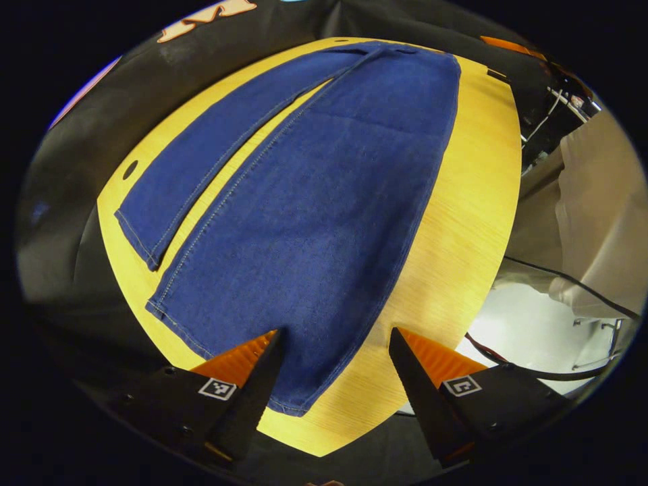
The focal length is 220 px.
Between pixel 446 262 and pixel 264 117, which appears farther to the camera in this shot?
pixel 264 117

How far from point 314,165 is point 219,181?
0.113 metres

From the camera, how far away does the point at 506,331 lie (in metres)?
0.769

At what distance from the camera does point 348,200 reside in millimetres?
183

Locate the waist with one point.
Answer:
(416, 50)

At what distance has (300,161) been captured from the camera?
0.672 ft

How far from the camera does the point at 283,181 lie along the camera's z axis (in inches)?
7.85

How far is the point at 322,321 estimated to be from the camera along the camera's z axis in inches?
6.15

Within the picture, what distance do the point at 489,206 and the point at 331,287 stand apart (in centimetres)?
17.2

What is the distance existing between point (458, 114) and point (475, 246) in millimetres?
205

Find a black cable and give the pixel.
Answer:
(593, 288)

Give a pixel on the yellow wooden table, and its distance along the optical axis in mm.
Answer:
[462, 223], 162 mm

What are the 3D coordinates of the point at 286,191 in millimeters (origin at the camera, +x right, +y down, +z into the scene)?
(-35, -55, 195)

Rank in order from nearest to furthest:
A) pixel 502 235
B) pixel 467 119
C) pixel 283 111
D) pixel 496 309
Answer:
pixel 502 235 < pixel 467 119 < pixel 283 111 < pixel 496 309

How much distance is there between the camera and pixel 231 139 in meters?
0.236

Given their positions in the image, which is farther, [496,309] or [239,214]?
[496,309]

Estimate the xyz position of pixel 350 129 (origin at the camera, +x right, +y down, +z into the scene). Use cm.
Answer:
(2.8, -14.5, 20.9)

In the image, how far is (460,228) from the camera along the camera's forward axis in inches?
6.36

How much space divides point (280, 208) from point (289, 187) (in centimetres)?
2.6

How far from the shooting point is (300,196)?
0.191 m
